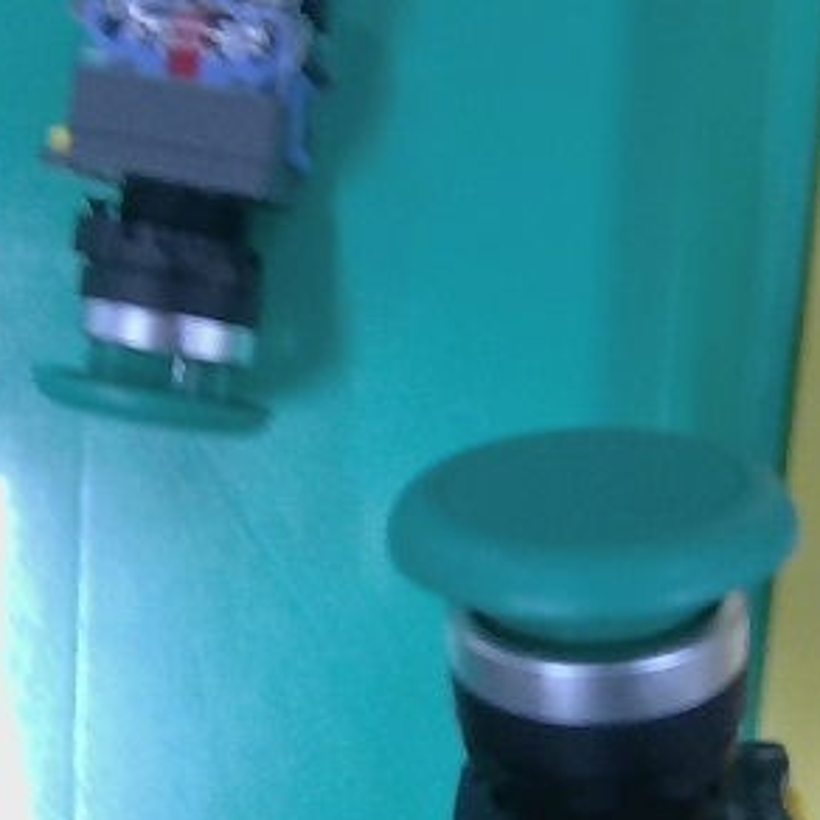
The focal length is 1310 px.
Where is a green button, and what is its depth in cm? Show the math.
Position in the image: (577, 534)
Endpoints: (391, 536), (796, 536)
Size in pixels = 796 - 391 = 405 px
Actual size ≈ 4.2 cm
Distance = focal length · actual size / size in pixels = 1310 · 4.2 / 405 = 13.6 cm
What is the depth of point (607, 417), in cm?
23.4
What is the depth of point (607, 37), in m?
0.224
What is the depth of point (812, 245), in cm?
20.5
